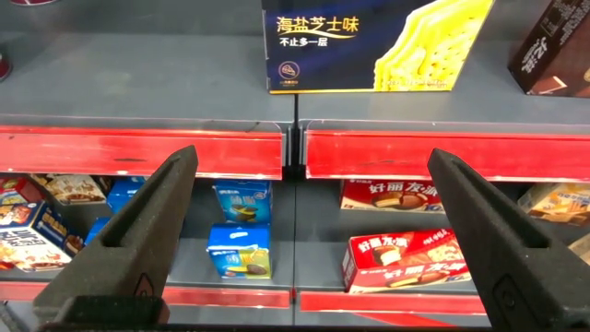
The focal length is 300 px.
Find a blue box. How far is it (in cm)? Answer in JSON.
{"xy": [244, 195], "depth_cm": 57.6}
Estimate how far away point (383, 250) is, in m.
0.51
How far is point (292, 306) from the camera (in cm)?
60.1
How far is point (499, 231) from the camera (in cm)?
8.4
